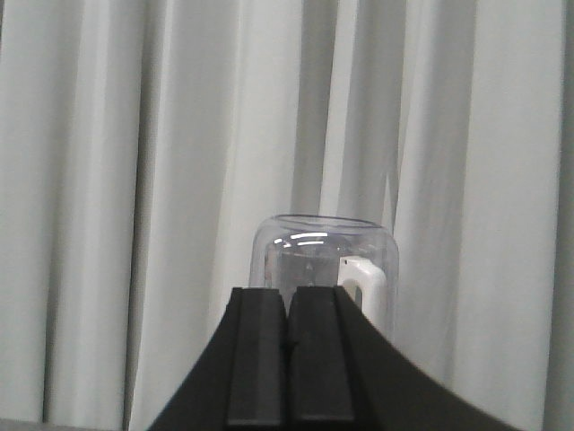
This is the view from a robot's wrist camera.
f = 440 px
the point at (438, 204) range from camera: 693 mm
Euclidean distance the point at (557, 197) to the point at (99, 43): 735 mm
the point at (99, 43) depth value: 689 mm
straight-line distance the point at (105, 207) to the point at (176, 122): 171 mm
est. distance the point at (175, 326) to the point at (438, 204): 452 mm
the point at (557, 197) depth: 674 mm
the point at (176, 122) observed depth: 695 mm
depth reading for the point at (105, 207): 687 mm
